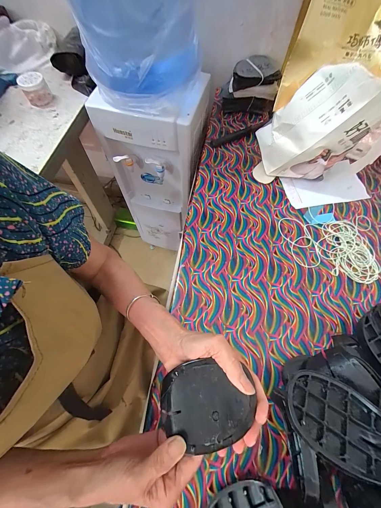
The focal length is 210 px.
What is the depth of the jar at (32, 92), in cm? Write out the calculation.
Edge pixels: (25, 73), (47, 106)
True span ≈ 10.7 cm
Span in the image = √((47 − 25)² + (106 − 73)²) = 40 px
Distance from the camera = focal length × true span / span in the image = 210 × 10.7 / 40 = 56.2 cm
